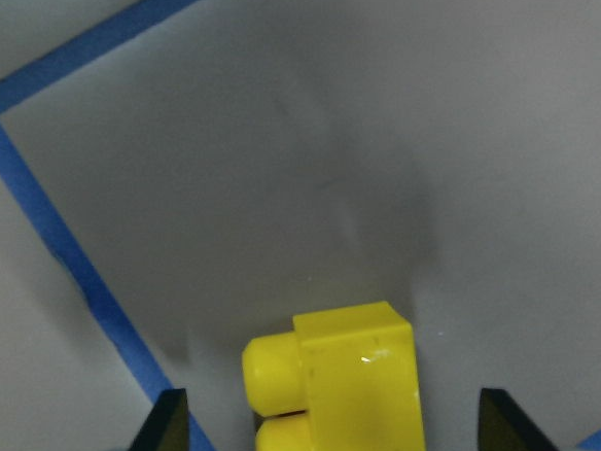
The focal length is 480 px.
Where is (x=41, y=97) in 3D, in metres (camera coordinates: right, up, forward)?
(-0.091, 0.045, 0.167)

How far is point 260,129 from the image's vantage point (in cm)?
17.6

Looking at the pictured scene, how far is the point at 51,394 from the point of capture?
0.177m

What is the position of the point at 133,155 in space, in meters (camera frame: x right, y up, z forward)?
(-0.060, 0.025, 0.172)

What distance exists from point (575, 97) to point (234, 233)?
0.145 m

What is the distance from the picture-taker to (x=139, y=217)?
17.4cm

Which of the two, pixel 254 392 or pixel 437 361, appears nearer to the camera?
pixel 254 392

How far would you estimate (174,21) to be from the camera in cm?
17.0

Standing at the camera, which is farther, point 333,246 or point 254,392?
point 333,246

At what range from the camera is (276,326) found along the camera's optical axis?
0.607 ft

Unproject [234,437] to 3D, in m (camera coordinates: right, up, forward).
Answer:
(-0.026, -0.084, 0.188)

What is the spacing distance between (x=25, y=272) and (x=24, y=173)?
3.6 cm

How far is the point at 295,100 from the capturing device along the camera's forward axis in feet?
0.580

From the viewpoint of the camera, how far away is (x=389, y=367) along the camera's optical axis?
158mm

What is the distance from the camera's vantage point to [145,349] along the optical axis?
180mm

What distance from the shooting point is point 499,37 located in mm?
183

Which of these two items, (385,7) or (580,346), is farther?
(580,346)

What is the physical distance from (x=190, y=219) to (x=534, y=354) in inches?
5.89

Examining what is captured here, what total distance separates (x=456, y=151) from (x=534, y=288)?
6.5 cm

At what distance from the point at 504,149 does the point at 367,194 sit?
0.057m

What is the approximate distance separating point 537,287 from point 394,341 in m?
0.076
